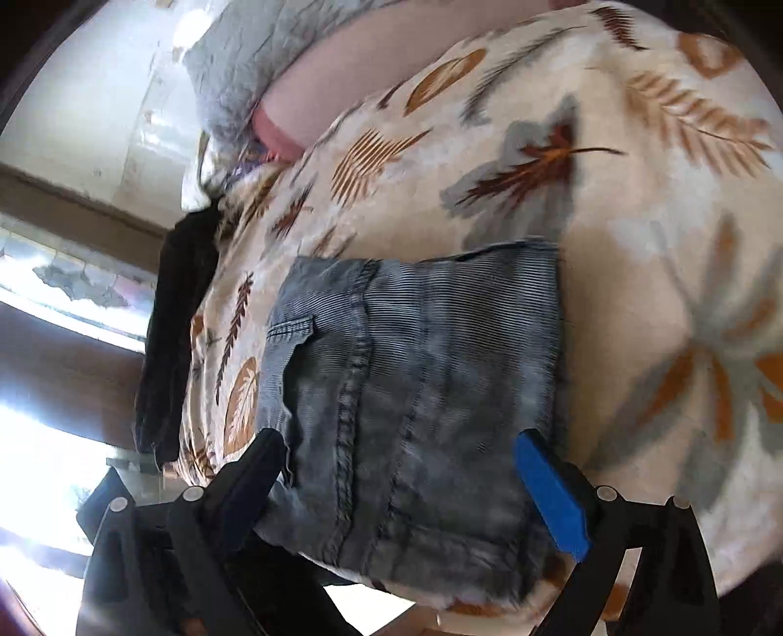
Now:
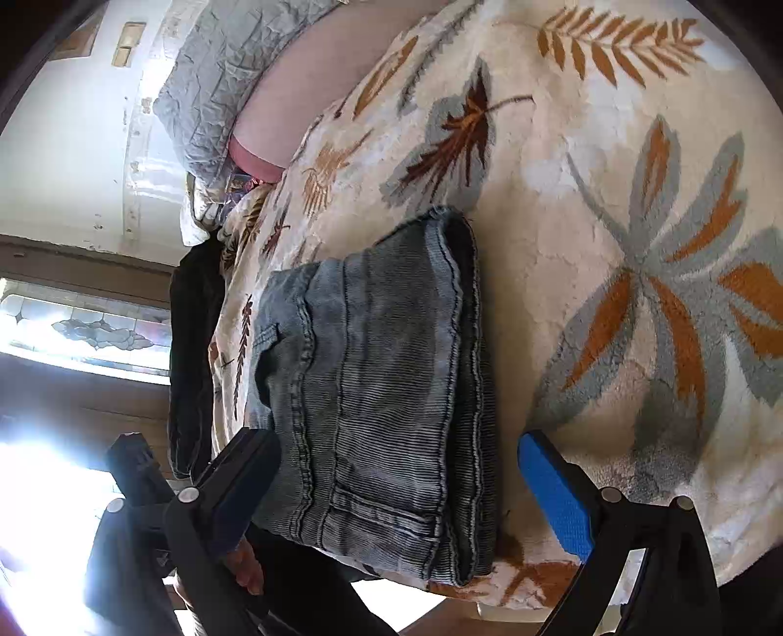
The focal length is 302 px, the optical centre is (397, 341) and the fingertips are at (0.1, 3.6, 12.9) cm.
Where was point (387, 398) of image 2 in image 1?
[467, 428]
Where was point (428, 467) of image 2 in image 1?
[511, 500]
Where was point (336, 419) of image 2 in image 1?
[398, 440]
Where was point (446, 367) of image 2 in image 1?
[534, 405]
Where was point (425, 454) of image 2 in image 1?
[510, 487]
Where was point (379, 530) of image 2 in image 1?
[442, 558]
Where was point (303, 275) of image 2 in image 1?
[356, 271]
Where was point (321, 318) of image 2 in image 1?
[383, 324]
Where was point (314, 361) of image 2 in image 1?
[371, 371]
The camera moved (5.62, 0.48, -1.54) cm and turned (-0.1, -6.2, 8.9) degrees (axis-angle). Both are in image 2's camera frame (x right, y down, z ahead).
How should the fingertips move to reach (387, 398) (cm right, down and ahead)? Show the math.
In image 1: (467, 428)
Lens distortion: small
Corrected for the turn = (467, 428) rotated by (0.1, 6.2, -8.9) degrees = (516, 416)
Disparity in x = 516 - 387 = 129 px
Pixels from centre = 516 - 397 = 119 px
Depth = (focal length · move right - pixels from centre · move ahead) / disparity = (302 · 5.62 - 119 · (-1.54)) / 129 = (1697.24 - (-183.26)) / 129 = 1880.5 / 129 = 14.6 cm
Right of the camera = (x - centre x) · depth / focal length = (387 - 397) · 14.6 / 302 = -0.5 cm
Down from the camera = (y - centre y) · depth / focal length = (398 - 341) · 14.6 / 302 = 2.8 cm
From the fingertips = (right, down, depth) - fingertips = (-0.5, 2.8, 14.6) - (0.1, 3.6, 12.9) = (-0.6, -0.8, 1.7) cm
Would closing now pinch that exact spot? no
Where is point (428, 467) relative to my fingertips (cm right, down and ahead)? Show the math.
In image 1: (511, 500)
Lens distortion: too large to triangulate
Depth ≈ 11.9 cm
Right of the camera ≈ 1.3 cm
Down from the camera ≈ 5.3 cm
From the fingertips = (right, down, depth) - fingertips = (1.3, 5.3, 11.9) - (0.1, 3.6, 12.9) = (1.2, 1.7, -1.0) cm
Would closing now pinch that exact spot? maybe
